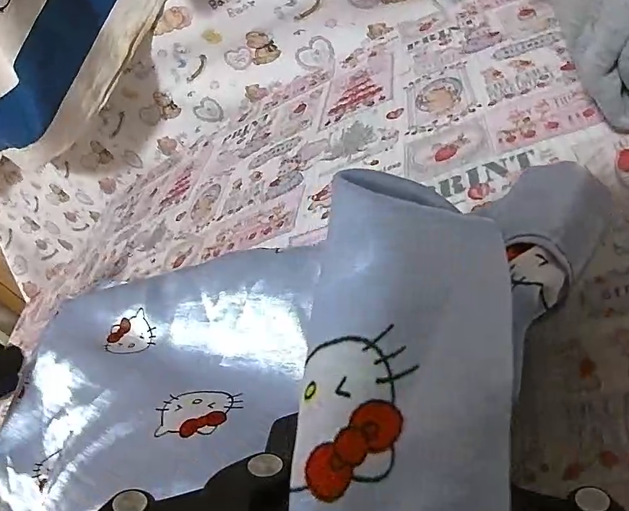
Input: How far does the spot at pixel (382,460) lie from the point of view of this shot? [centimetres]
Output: Maybe 6.7 centimetres.
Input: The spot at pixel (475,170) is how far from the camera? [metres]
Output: 0.167 metres or so.
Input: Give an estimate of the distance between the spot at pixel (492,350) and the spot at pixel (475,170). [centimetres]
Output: I get 11.1 centimetres.
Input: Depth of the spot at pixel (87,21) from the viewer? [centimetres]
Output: It's roughly 32.7 centimetres from the lens.
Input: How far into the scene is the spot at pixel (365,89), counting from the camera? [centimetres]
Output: Roughly 27.4 centimetres from the viewpoint.
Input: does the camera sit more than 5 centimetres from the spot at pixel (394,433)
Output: yes
